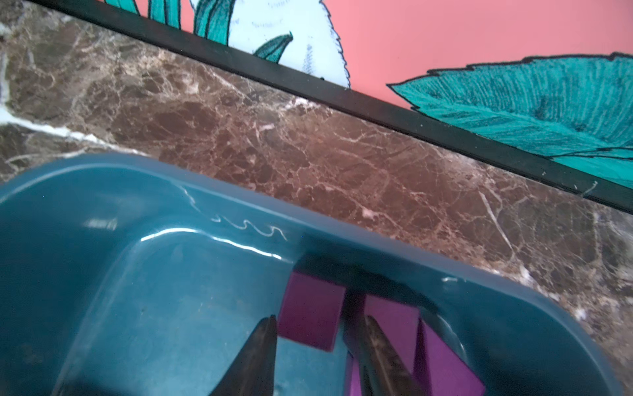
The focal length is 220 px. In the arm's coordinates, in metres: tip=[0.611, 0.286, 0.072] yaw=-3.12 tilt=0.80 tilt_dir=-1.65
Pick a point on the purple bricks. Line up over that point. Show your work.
Purple bricks: at (310, 298)
Spot straight below the gripper: (312, 326)
Gap right in the image ~ -0.001 m
Gap up in the image ~ 0.011 m
Image right, in the arm's axes = (cos(yaw), sin(yaw)) = (cos(-3.12), sin(-3.12)) = (-1.000, -0.022)
Image up, in the arm's axes = (-sin(yaw), cos(yaw)) = (0.022, -1.000)
Move = gap right * image right + gap up * image up = -0.001 * (-1.000, -0.022) + 0.011 * (0.022, -1.000) = (0.001, -0.011) m
New position = tip + move = (0.611, 0.286) + (0.001, -0.011) = (0.612, 0.275) m
Distance to move = sqrt(0.001**2 + (-0.011)**2) = 0.011 m
Lined up already (within 0.02 m)? 0.011 < 0.02, so yes
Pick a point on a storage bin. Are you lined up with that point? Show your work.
Storage bin: at (137, 274)
Spot straight below the gripper: (312, 326)
Gap right in the image ~ -0.101 m
Gap up in the image ~ 0.022 m
Image right, in the arm's axes = (cos(yaw), sin(yaw)) = (cos(-3.12), sin(-3.12)) = (-1.000, -0.022)
Image up, in the arm's axes = (-sin(yaw), cos(yaw)) = (0.022, -1.000)
Move = gap right * image right + gap up * image up = -0.101 * (-1.000, -0.022) + 0.022 * (0.022, -1.000) = (0.101, -0.020) m
New position = tip + move = (0.611, 0.286) + (0.101, -0.020) = (0.712, 0.266) m
Distance to move = sqrt(0.101**2 + (-0.020)**2) = 0.103 m
Lined up (within 0.02 m)? 0.103 >= 0.02, so no
